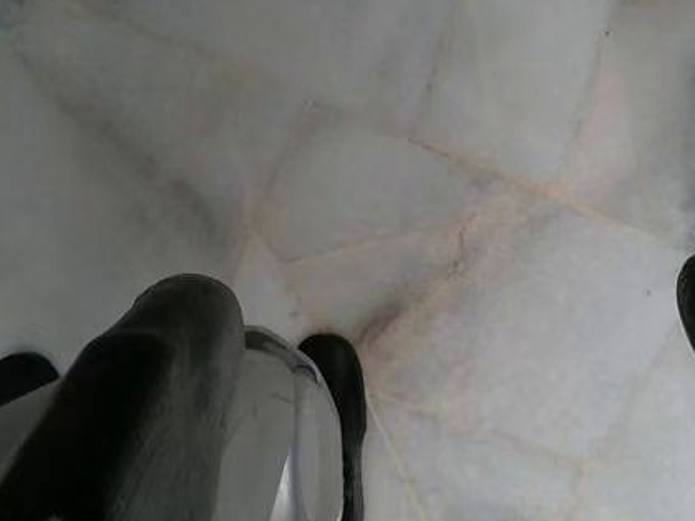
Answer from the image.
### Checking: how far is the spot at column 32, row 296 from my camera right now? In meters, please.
around 0.667 meters

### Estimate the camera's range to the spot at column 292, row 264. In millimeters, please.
around 640 millimeters

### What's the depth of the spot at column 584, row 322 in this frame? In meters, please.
around 0.611 meters

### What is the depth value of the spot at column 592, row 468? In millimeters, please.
around 604 millimeters

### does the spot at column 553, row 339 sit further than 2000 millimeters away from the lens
no

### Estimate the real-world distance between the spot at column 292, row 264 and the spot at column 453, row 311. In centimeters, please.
around 15.9 centimeters

